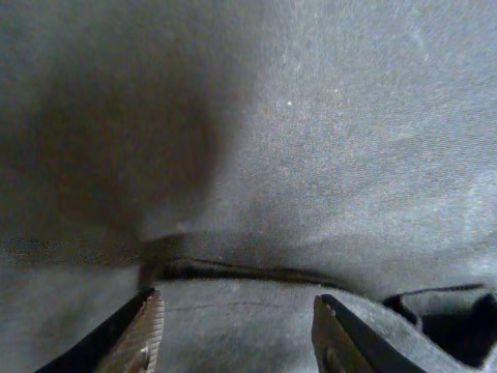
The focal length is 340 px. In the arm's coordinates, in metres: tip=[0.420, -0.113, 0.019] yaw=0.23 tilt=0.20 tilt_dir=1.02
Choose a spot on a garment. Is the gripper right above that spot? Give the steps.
Garment: pixel (329, 136)
Where the gripper would land: (227, 258)
Offset right in the image ≈ 0.035 m
Offset up in the image ≈ 0.043 m
Image right, in the arm's axes = (cos(yaw), sin(yaw)) = (cos(0.23), sin(0.23)) = (0.974, 0.228)
Image up, in the arm's axes = (-sin(yaw), cos(yaw)) = (-0.228, 0.974)
Move = offset right × image right + offset up × image up = 0.035 × (0.974, 0.228) + 0.043 × (-0.228, 0.974) = (0.024, 0.050) m
Target = tip + move = (0.420, -0.113) + (0.024, 0.050) = (0.444, -0.063) m
Length of the move = √(0.024² + 0.050²) = 0.055 m
Lined up (within 0.02 m)? 0.055 ≥ 0.02, so no
